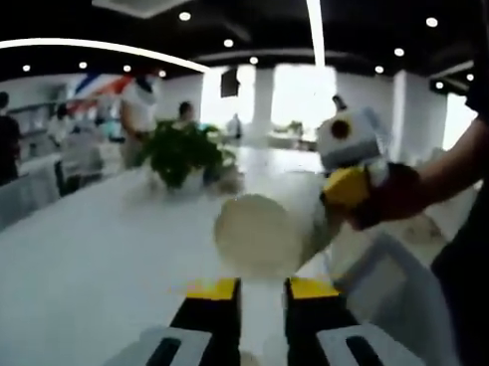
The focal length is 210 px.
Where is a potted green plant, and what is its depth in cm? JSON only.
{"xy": [176, 151], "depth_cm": 73.1}
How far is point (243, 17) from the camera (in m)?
2.82
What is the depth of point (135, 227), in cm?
58.5
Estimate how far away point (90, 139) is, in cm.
184.6
